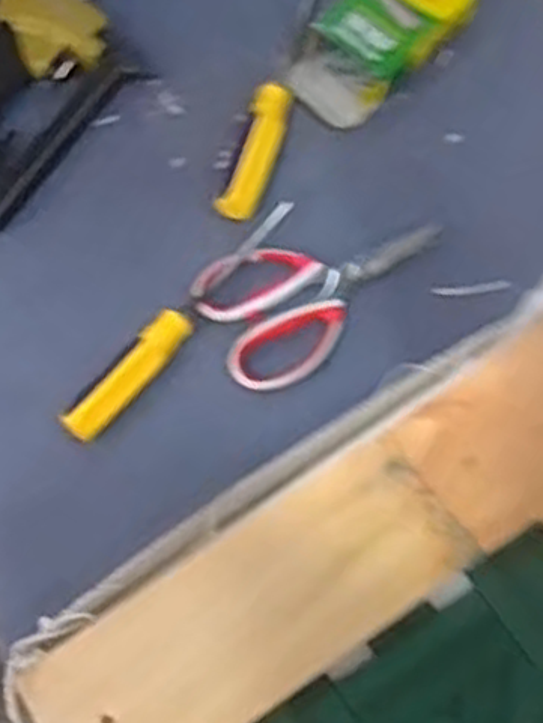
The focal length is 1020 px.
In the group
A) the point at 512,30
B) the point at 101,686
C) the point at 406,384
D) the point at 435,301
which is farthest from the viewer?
the point at 512,30

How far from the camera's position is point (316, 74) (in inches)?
33.20

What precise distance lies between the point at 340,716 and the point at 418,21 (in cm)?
55.5

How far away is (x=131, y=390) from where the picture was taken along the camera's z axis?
2.428 ft

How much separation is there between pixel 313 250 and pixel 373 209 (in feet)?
0.20

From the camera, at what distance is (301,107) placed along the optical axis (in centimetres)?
82.9

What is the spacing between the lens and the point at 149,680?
2.000 ft

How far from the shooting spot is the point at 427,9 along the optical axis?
85.1 cm

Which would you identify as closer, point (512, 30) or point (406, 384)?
point (406, 384)

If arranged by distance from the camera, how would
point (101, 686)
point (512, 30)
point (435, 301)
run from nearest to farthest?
point (101, 686)
point (435, 301)
point (512, 30)

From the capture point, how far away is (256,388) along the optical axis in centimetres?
75.5

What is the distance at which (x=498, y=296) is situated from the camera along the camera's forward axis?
76.4 centimetres

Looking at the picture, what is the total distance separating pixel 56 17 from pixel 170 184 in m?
0.17

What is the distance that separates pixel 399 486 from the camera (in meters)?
0.65

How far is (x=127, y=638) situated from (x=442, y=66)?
0.54 meters

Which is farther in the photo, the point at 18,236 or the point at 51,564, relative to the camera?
the point at 18,236

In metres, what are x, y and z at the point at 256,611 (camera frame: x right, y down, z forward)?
(-0.009, 0.152, 0.619)

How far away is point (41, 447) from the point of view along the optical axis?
738 millimetres

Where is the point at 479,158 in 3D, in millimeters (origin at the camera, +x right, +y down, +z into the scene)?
(166, -162, 818)

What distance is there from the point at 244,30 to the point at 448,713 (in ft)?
1.89

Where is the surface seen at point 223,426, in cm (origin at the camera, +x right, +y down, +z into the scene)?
(-3.6, 4.8, 75.5)

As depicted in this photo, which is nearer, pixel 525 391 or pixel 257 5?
pixel 525 391

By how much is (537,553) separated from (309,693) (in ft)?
0.55
